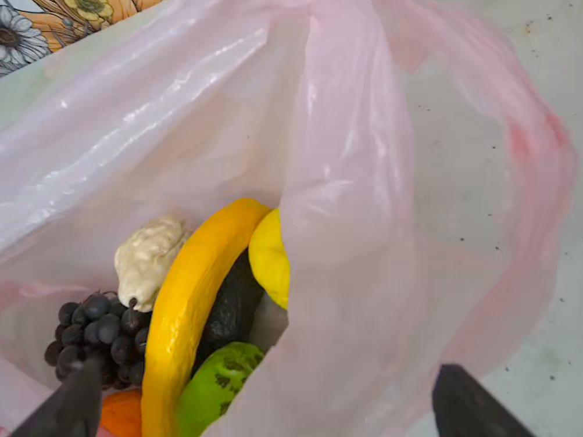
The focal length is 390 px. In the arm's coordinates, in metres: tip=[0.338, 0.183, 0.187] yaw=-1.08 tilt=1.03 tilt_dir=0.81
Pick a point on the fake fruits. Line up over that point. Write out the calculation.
Fake fruits: at (186, 314)
Where the gripper would land: (402, 385)
Gap right in the picture ~ -0.098 m
Gap up in the picture ~ 0.034 m
Picture right, in the arm's axes = (cos(yaw), sin(yaw)) = (cos(-1.08), sin(-1.08)) = (0.471, -0.882)
Picture up, in the arm's axes = (-sin(yaw), cos(yaw)) = (0.882, 0.471)
Move = gap right * picture right + gap up * picture up = -0.098 * (0.471, -0.882) + 0.034 * (0.882, 0.471) = (-0.016, 0.102) m
New position = tip + move = (0.338, 0.183) + (-0.016, 0.102) = (0.322, 0.285) m
Distance to move = sqrt((-0.016)**2 + 0.102**2) = 0.103 m
Lined up before the move (within 0.02 m)? 0.103 >= 0.02, so no
